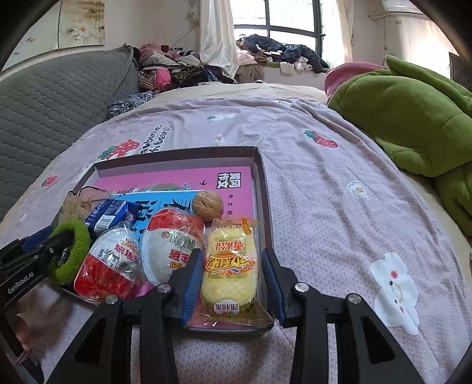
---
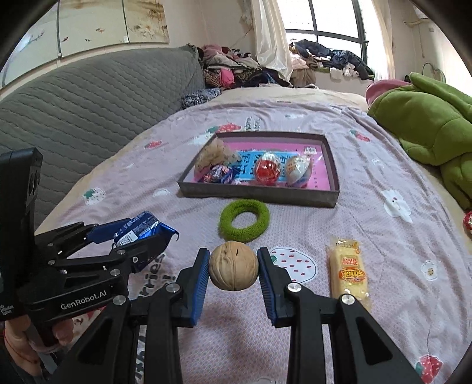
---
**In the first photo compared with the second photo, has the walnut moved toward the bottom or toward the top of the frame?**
toward the top

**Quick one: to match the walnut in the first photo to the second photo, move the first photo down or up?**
down

